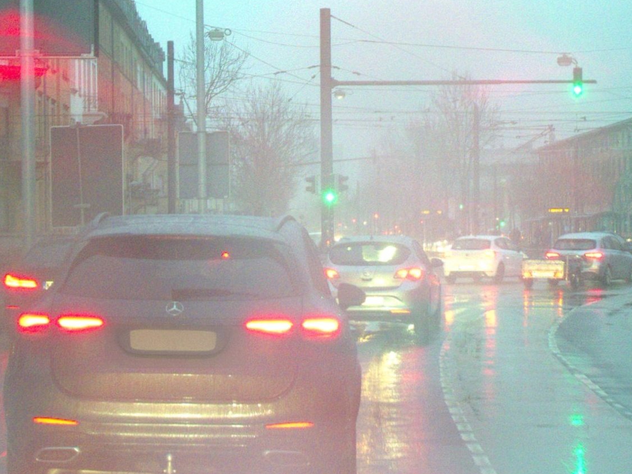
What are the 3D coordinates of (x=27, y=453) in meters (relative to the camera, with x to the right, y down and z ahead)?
(-1.38, 1.03, 9.19)

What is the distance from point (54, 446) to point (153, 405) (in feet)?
1.69

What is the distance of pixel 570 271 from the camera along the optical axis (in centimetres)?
5224

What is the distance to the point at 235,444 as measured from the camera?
362 inches

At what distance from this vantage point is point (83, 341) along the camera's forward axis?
9.29 m

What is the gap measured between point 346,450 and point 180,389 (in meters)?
0.84

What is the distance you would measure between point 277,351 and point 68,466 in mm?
1143

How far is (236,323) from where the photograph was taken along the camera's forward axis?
9290 millimetres

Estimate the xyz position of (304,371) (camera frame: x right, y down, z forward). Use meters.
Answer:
(-0.06, 0.65, 9.30)

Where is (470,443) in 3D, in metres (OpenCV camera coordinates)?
(0.73, 0.98, 9.19)

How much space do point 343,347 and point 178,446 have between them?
3.04 feet

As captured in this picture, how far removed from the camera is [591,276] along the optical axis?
5285 centimetres

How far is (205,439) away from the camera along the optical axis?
30.3ft

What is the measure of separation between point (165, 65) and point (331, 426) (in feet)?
6.24

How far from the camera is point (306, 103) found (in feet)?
30.5

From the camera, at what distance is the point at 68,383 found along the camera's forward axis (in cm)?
927

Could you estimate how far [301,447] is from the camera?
9.23m

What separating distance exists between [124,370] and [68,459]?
20.0 inches
